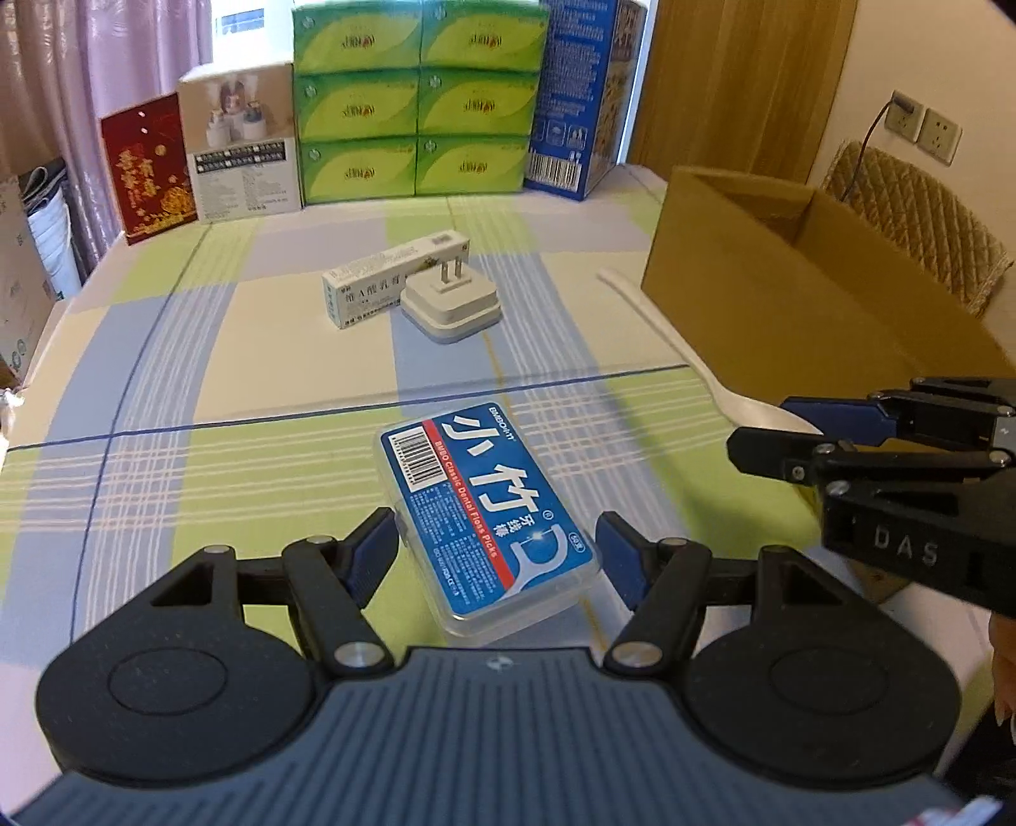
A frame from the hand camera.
(1) Using column numbers that increase to the right, is the column of the red card seen at (152, 171) the smaller number compared with the plug adapter seen at (451, 305)? Format: JSON
Solution: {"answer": "yes"}
(2) To reach the red card seen at (152, 171) from the image centre, should the gripper move towards or away from the image's left edge? Format: JSON
Solution: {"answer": "towards"}
